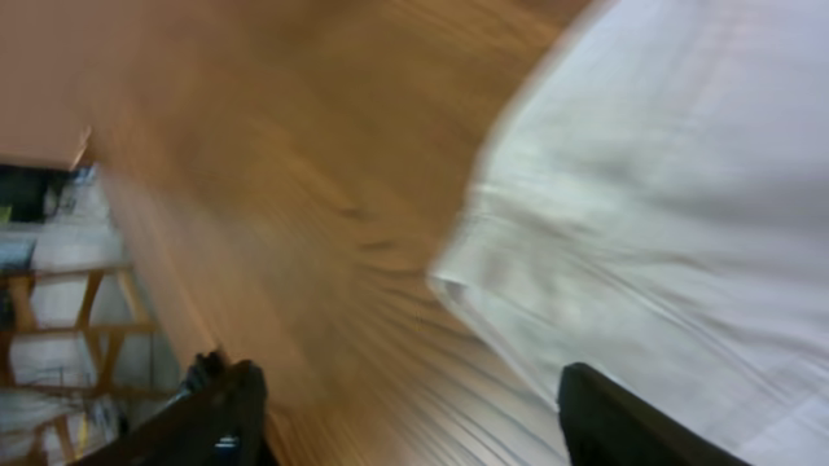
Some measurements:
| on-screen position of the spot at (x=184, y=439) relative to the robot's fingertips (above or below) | below |
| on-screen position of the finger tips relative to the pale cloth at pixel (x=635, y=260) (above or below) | below |
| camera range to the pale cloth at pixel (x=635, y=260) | 20 cm |
